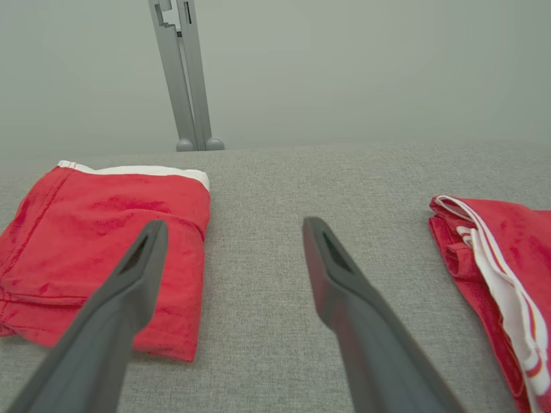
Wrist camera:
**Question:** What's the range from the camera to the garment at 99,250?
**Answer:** approximately 227 mm

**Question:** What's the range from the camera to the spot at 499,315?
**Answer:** approximately 229 mm

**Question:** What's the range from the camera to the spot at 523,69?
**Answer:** approximately 660 mm

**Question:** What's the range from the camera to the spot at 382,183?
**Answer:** approximately 360 mm

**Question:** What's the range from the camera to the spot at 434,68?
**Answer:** approximately 654 mm

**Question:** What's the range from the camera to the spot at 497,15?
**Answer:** approximately 603 mm

